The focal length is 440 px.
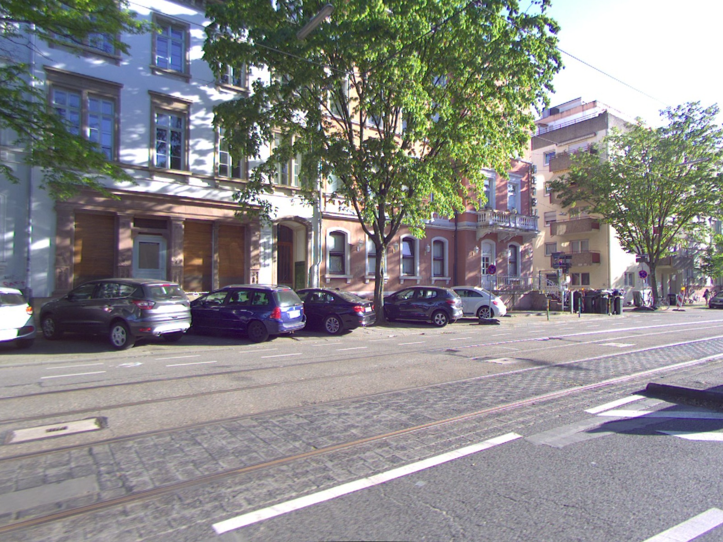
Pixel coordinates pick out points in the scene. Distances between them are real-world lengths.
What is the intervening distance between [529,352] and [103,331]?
1026 centimetres

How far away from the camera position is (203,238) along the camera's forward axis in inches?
726

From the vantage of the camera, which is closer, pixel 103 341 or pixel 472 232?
pixel 103 341

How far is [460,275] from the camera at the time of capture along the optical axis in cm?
2592

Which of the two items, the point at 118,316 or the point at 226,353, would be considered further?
the point at 118,316

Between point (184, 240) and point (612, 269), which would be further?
point (612, 269)

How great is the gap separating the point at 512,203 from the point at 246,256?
18.1 meters

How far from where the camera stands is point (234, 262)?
19170 mm

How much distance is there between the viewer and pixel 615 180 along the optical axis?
105 feet

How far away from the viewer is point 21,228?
14.8m

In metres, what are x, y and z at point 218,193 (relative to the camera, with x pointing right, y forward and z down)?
(-5.94, 18.52, -3.07)

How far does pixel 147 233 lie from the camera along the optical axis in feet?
57.0

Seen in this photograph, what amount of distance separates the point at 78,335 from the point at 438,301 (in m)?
12.0

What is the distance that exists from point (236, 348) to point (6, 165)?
7.99 m

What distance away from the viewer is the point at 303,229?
2098 centimetres

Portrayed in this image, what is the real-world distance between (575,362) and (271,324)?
25.9ft

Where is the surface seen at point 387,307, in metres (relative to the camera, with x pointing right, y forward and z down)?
(1.08, 18.21, 1.43)

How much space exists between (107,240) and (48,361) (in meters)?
8.11

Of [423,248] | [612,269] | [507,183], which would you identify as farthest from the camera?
[612,269]

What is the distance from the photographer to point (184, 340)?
12.2 meters

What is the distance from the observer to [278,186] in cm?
2008

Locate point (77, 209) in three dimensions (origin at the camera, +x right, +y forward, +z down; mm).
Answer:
(-10087, 15954, -2080)

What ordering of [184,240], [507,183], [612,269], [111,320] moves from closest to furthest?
1. [111,320]
2. [184,240]
3. [507,183]
4. [612,269]
